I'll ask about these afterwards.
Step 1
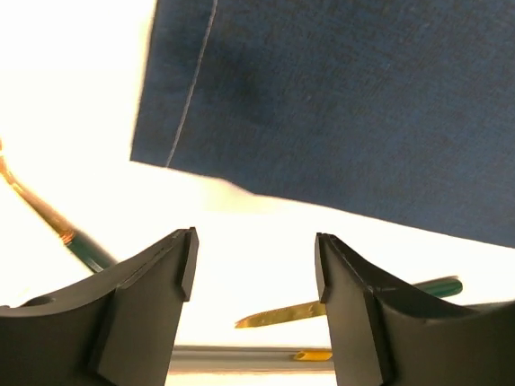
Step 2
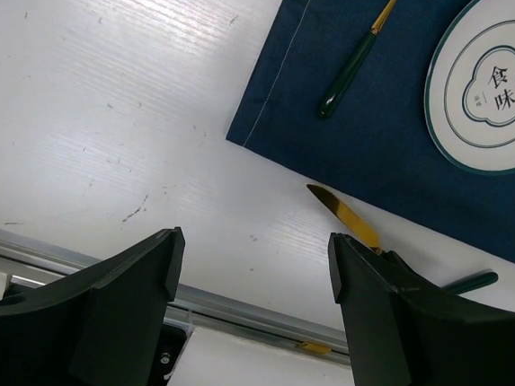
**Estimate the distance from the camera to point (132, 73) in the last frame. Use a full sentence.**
Seen from the camera, point (132, 73) in the last frame lies at a depth of 0.311 metres.

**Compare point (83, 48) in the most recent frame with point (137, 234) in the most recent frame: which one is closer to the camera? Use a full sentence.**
For point (83, 48) in the most recent frame versus point (137, 234) in the most recent frame, closer to the camera is point (83, 48) in the most recent frame.

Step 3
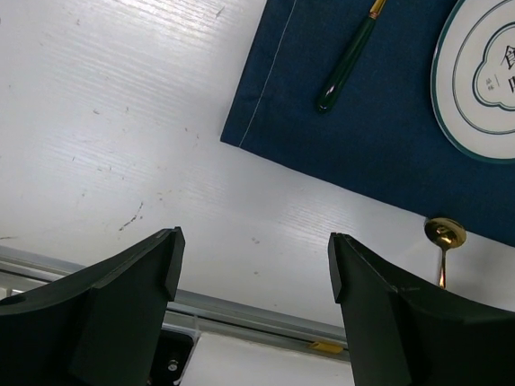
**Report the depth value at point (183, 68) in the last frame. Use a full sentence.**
The picture puts point (183, 68) in the last frame at a depth of 0.294 metres.

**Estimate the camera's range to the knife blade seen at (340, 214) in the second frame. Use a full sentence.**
From the look of it, the knife blade seen at (340, 214) in the second frame is 0.369 metres from the camera.

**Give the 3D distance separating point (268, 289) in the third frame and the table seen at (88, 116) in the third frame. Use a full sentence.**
Point (268, 289) in the third frame and the table seen at (88, 116) in the third frame are 0.249 metres apart.

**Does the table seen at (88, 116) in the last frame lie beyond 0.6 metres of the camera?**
No

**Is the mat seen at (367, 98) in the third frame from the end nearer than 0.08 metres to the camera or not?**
No

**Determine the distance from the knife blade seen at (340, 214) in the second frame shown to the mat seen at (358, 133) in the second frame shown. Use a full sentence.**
The straight-line distance between the knife blade seen at (340, 214) in the second frame shown and the mat seen at (358, 133) in the second frame shown is 0.086 metres.

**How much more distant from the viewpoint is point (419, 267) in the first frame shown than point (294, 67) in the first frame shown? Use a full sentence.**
The range offset of point (419, 267) in the first frame shown beyond point (294, 67) in the first frame shown is 0.122 metres.

